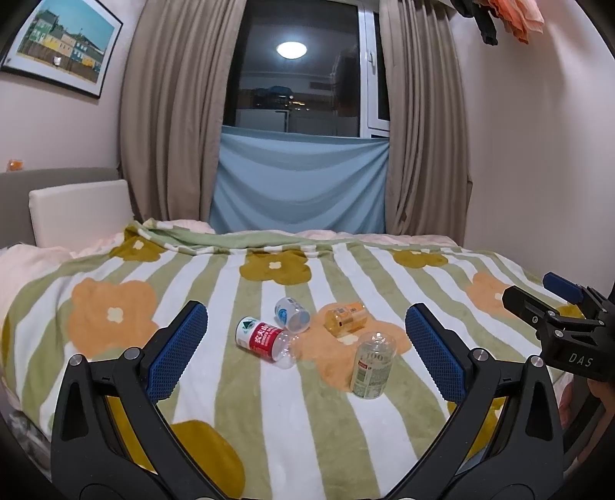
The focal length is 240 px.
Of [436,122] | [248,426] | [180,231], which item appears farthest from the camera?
[436,122]

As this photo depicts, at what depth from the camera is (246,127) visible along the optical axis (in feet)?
4.44

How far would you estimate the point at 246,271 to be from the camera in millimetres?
766

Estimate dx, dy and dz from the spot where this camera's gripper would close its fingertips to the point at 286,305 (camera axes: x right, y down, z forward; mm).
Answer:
(-44, 119, 386)

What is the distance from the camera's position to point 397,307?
1.986 ft

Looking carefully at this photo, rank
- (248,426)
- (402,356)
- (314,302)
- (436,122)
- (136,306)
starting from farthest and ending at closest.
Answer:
(436,122)
(314,302)
(136,306)
(402,356)
(248,426)

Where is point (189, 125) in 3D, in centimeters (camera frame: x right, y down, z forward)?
(-58.4, -55.9, 99.2)

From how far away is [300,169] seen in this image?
1.37 meters

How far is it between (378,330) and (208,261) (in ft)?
1.99

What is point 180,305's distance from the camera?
1.747ft

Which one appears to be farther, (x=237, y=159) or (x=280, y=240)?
(x=237, y=159)

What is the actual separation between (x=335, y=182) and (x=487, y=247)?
104.0 centimetres

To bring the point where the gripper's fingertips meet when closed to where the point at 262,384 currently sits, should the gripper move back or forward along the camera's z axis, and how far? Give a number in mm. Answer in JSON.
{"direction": "forward", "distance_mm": 209}

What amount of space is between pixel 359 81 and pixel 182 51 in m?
1.14

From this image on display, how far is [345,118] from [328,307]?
1267 millimetres

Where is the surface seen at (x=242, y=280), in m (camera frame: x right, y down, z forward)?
(-0.199, 0.136, 0.712)

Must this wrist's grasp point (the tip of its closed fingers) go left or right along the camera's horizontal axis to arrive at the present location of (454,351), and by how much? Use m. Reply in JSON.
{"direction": "right", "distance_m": 0.054}

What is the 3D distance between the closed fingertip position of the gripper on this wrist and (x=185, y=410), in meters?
0.31

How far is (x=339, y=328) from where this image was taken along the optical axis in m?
0.48

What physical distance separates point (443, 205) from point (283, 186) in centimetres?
103.8

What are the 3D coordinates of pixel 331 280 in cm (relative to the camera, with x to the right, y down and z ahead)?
(8.3, 14.0, 75.9)

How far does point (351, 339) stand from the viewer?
0.48m

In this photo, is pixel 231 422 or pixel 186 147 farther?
pixel 186 147

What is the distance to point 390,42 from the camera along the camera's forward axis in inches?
41.49

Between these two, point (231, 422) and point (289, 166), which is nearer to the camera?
point (231, 422)

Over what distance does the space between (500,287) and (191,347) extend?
915mm

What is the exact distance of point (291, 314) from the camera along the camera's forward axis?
1.617ft
